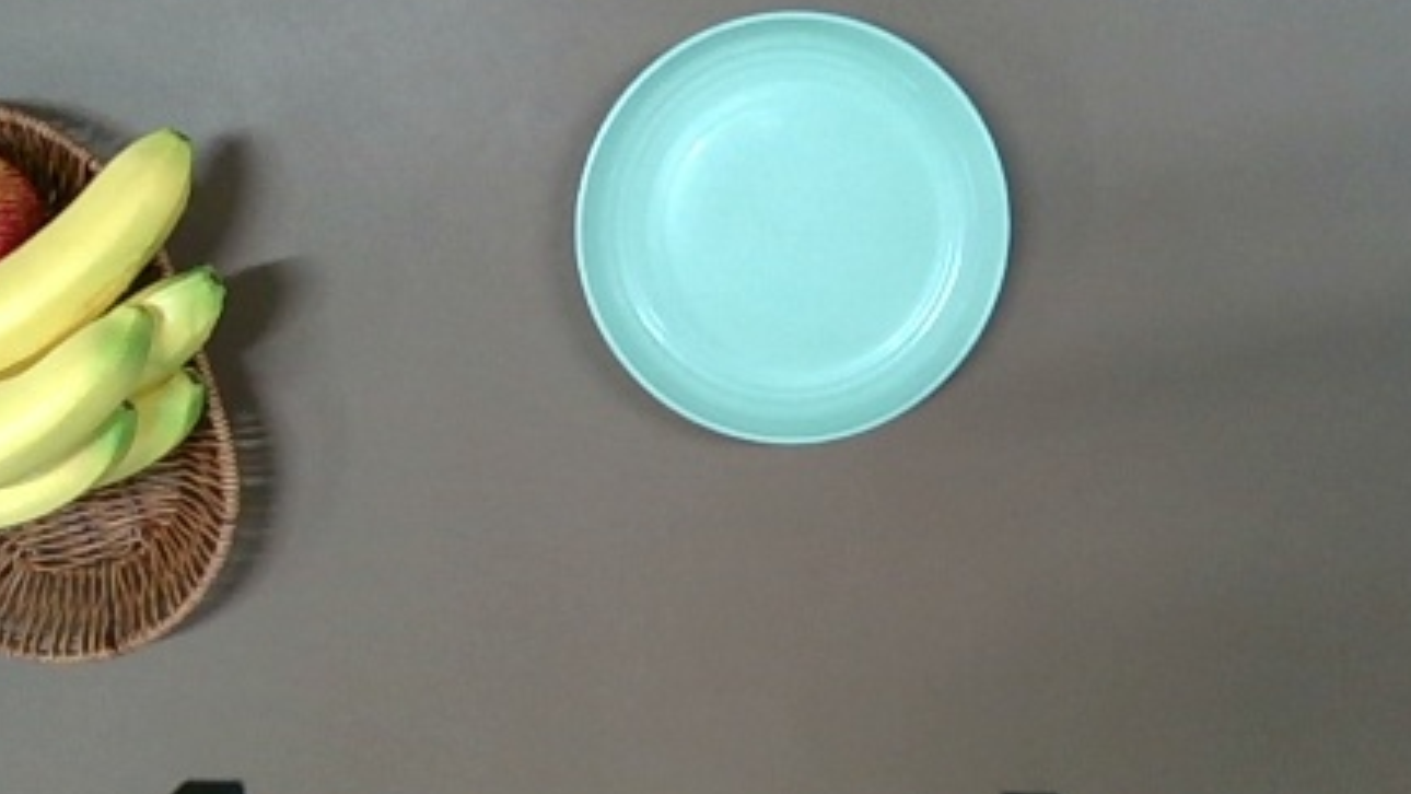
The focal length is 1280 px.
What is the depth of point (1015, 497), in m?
0.639
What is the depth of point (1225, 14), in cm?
58.4
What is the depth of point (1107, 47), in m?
0.589
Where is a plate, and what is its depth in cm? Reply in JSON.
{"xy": [795, 224], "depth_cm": 60.7}
